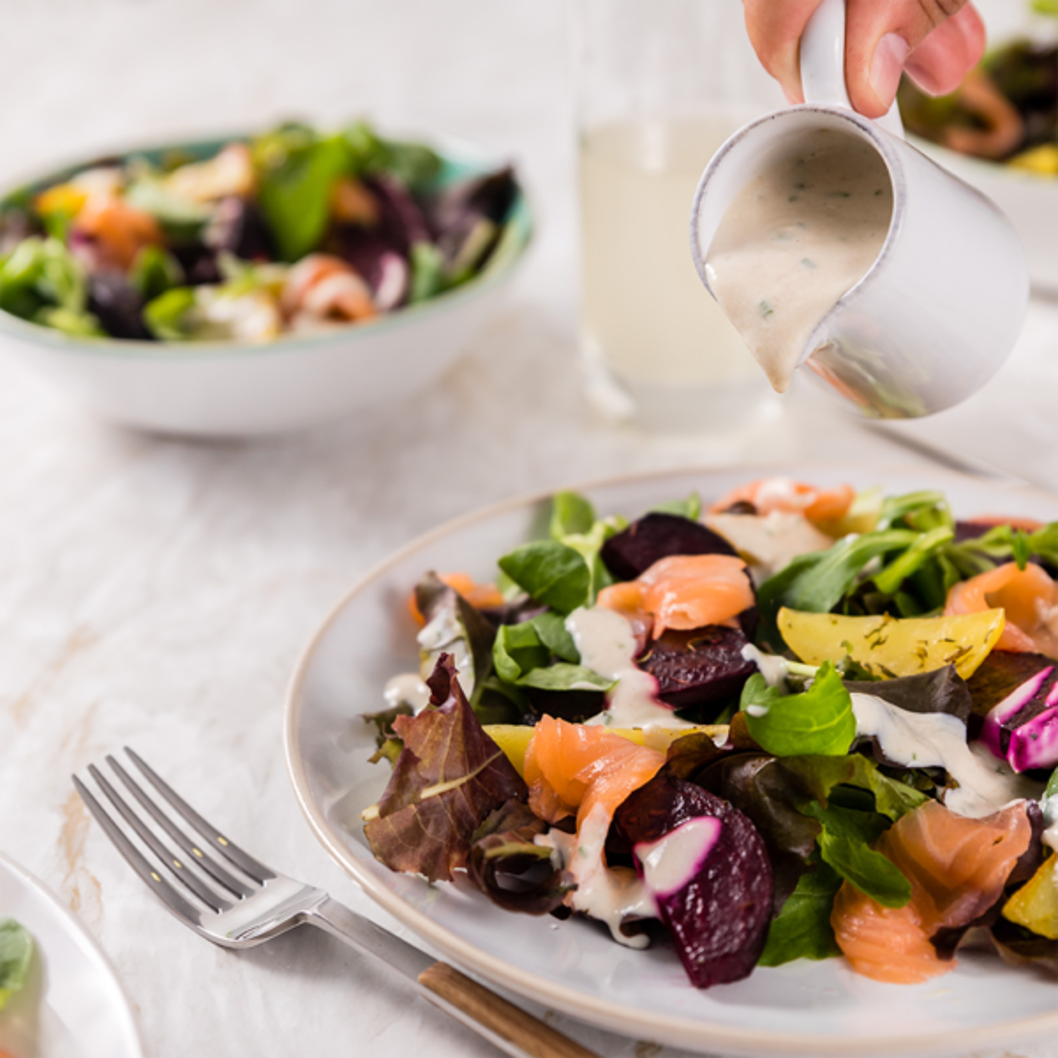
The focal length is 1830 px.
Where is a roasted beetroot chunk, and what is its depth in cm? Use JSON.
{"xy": [716, 886], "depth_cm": 43.9}
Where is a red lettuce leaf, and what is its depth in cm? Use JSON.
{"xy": [441, 785], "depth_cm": 46.2}
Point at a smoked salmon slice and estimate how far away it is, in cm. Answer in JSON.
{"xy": [937, 889], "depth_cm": 45.1}
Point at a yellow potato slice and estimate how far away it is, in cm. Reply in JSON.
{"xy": [637, 736], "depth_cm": 48.0}
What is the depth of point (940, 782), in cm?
47.2
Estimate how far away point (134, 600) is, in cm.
65.2
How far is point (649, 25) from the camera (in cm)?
68.0
